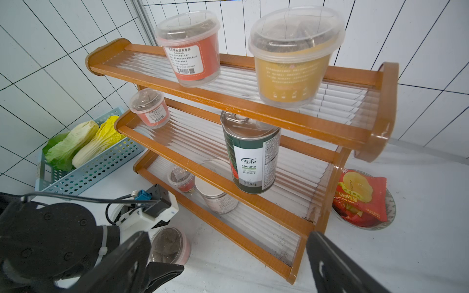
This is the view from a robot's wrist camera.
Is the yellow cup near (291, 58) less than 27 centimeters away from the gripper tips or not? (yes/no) Yes
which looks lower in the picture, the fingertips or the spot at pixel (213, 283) The spot at pixel (213, 283)
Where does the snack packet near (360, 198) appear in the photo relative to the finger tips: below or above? Above
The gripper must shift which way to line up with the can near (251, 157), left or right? right
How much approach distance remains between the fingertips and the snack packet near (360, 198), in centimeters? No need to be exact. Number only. 19
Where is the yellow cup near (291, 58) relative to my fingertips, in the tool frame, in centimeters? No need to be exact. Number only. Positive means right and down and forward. [+5, -9, +8]
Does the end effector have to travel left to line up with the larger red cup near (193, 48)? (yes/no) Yes
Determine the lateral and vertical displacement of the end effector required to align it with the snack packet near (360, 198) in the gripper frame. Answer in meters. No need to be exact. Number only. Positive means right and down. [+0.26, +0.14]
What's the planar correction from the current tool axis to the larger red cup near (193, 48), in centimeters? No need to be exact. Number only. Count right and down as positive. [-4, -10]
